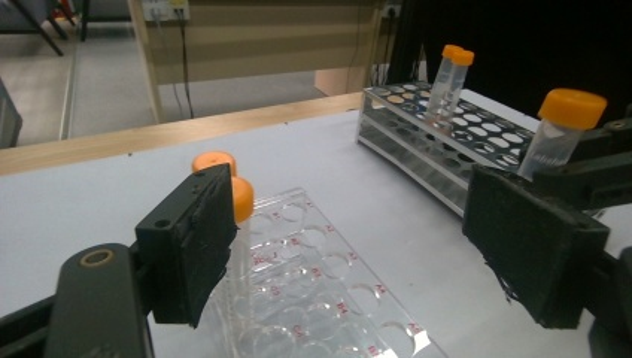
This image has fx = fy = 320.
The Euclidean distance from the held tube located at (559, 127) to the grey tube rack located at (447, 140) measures 6.5 inches.
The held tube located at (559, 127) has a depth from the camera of 5.5 inches.
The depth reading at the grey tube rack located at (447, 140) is 11.9 inches.
